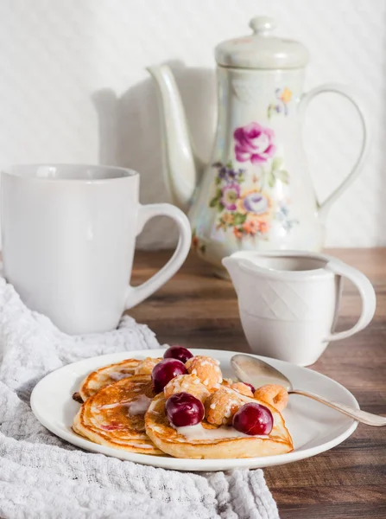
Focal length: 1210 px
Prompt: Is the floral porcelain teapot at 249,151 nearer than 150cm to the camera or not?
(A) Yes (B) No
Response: A

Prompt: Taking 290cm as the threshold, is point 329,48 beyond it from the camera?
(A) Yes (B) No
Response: B

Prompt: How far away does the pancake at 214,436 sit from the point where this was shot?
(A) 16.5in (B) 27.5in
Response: B

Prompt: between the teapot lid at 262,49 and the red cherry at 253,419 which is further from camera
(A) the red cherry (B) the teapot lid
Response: B

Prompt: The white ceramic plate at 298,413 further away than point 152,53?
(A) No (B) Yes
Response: A

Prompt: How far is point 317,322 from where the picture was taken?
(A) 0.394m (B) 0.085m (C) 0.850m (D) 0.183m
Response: C

